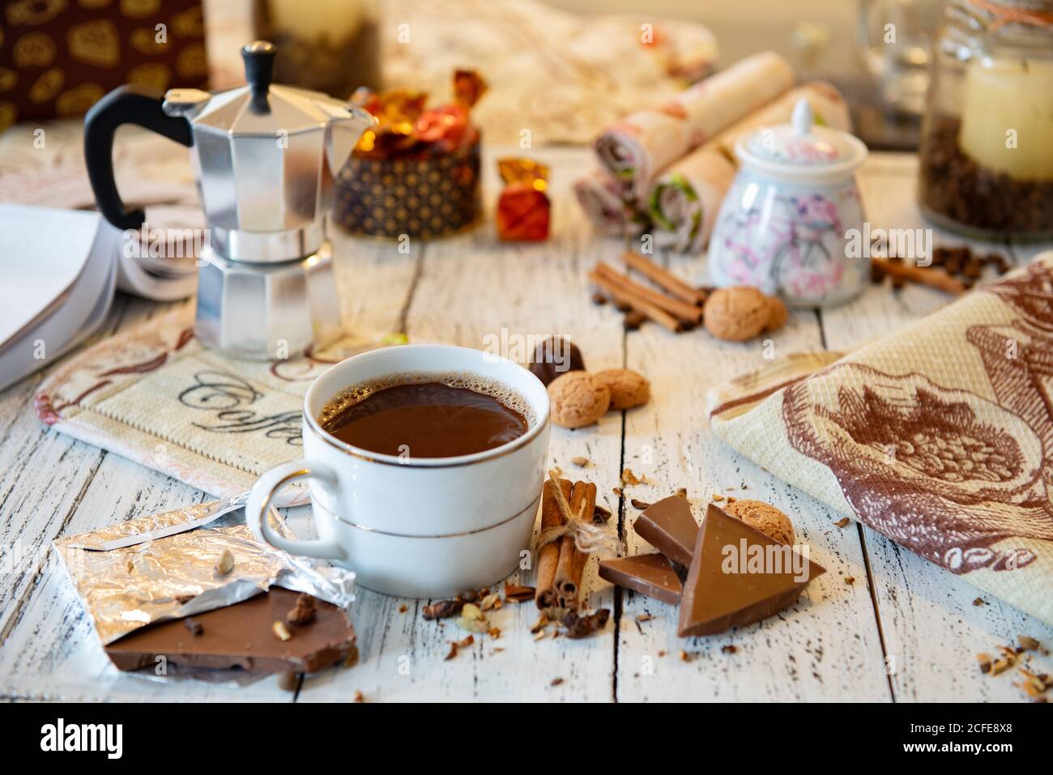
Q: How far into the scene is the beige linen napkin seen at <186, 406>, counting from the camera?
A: roughly 76.5cm
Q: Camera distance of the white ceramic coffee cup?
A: roughly 61.2cm
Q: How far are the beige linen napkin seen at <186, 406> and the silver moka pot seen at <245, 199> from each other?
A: roughly 9.5cm
